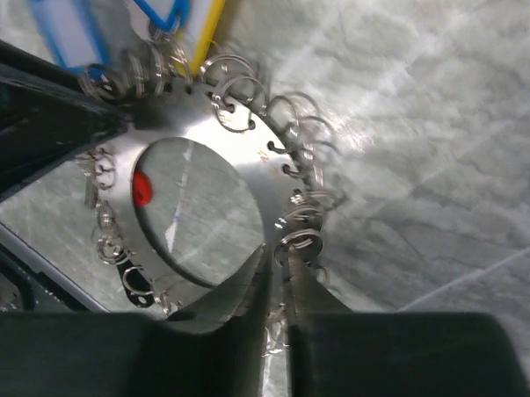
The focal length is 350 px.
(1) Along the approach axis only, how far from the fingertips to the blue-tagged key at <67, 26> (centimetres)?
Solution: 9.1 cm in the pointing direction.
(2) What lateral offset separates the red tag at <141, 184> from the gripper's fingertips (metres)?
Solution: It comes to 0.077 m left.
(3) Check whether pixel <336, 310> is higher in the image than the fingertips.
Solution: No.
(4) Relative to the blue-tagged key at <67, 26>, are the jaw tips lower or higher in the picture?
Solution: The jaw tips are lower in the picture.
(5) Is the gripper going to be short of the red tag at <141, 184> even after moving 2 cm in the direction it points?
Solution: yes
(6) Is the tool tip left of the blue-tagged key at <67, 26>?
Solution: no
